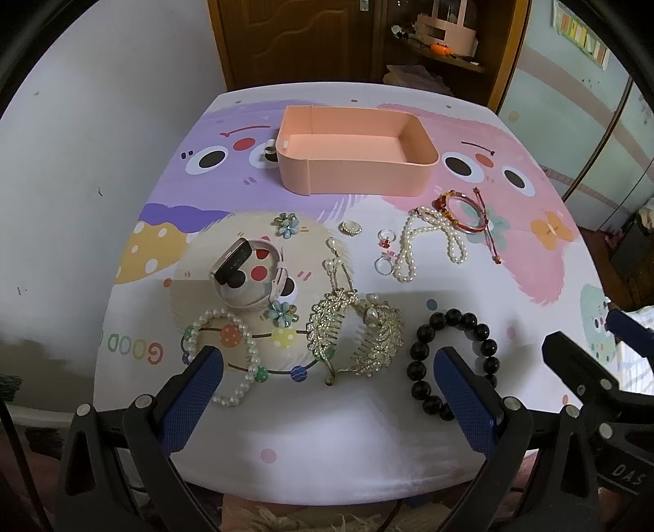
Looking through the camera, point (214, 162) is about 0.301 m away.
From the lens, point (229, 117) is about 0.366 m away.
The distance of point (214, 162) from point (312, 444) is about 0.349 m.
